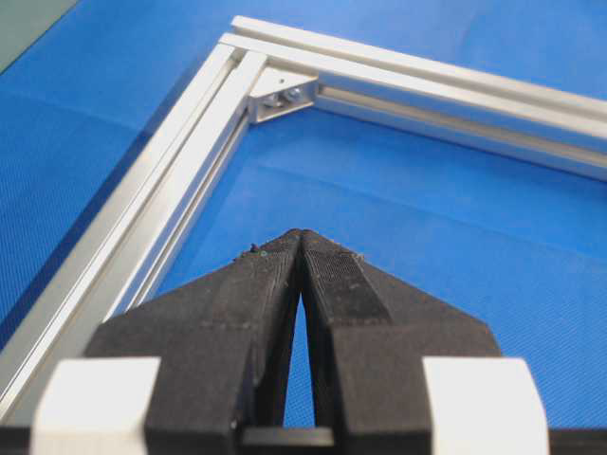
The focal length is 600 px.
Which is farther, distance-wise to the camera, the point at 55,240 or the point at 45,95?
the point at 45,95

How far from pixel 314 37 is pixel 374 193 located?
0.10m

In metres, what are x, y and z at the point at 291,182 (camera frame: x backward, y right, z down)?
(-0.304, 0.000, -0.021)

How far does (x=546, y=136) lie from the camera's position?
317 mm

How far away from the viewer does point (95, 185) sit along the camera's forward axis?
0.966 feet

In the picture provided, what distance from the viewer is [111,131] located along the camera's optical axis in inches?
12.59

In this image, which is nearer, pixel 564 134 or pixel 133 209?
pixel 133 209

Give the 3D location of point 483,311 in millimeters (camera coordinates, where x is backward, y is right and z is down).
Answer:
(-263, 83, 38)

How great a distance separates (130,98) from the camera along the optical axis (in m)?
0.34

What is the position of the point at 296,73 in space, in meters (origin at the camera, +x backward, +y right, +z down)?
(-0.326, 0.002, -0.081)

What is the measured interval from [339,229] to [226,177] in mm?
63

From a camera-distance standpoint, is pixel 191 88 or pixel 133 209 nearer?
pixel 133 209

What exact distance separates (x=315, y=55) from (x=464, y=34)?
13.1 cm

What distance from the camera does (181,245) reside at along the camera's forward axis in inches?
10.68

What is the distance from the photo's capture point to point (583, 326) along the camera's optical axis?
26.1 centimetres

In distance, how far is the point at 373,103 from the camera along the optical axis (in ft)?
1.08

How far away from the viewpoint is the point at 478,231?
0.29m

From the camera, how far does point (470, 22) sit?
0.41m

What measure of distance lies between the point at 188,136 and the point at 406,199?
11.1 cm

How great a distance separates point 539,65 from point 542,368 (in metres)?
0.22

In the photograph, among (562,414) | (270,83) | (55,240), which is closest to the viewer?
(562,414)

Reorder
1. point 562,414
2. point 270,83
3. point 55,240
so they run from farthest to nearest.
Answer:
point 270,83 > point 55,240 > point 562,414
